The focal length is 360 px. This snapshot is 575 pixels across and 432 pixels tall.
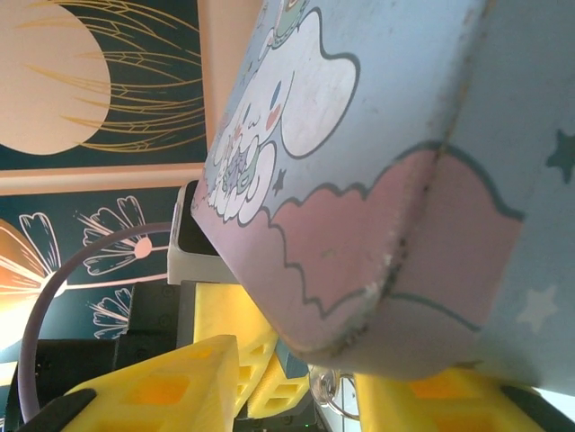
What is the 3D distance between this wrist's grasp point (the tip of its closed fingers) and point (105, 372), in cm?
17.0

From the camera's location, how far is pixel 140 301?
0.556 feet

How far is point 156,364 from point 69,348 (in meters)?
0.177

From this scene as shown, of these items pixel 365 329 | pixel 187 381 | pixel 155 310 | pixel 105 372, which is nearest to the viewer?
pixel 365 329

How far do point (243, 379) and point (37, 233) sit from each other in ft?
2.193

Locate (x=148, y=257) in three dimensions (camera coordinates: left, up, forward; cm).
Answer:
(26.7, -7.3, 68.2)

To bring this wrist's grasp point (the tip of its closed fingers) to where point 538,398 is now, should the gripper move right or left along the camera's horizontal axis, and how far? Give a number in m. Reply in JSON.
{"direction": "right", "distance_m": 0.040}

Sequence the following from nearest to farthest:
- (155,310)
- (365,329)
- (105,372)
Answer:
(365,329), (155,310), (105,372)

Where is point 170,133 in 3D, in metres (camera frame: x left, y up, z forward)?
(0.219, 0.161, 0.663)

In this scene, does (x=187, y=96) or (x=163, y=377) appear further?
(x=187, y=96)

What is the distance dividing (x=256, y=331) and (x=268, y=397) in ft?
0.120

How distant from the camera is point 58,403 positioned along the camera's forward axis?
60 mm

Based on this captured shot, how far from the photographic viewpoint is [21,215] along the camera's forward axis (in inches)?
24.55

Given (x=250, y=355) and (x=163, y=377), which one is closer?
(x=163, y=377)

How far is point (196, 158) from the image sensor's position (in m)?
0.678

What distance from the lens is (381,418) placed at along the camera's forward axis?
2.50 inches

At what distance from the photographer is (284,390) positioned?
0.135 meters

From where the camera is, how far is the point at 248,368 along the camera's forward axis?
125 millimetres

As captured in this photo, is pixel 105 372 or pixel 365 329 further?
pixel 105 372

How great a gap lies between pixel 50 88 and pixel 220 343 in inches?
27.82

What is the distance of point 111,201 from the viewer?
2.147 ft

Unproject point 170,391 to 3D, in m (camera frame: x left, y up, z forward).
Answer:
(0.023, -0.034, 0.069)

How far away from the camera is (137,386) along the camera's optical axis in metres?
0.067

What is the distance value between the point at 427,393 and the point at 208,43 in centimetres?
71.2

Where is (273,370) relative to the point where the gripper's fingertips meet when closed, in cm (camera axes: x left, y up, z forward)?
(0.7, -1.9, 3.4)

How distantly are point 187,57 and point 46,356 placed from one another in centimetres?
59.1

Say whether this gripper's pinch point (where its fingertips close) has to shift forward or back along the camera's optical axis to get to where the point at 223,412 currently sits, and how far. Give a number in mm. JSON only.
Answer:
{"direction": "back", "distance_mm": 20}
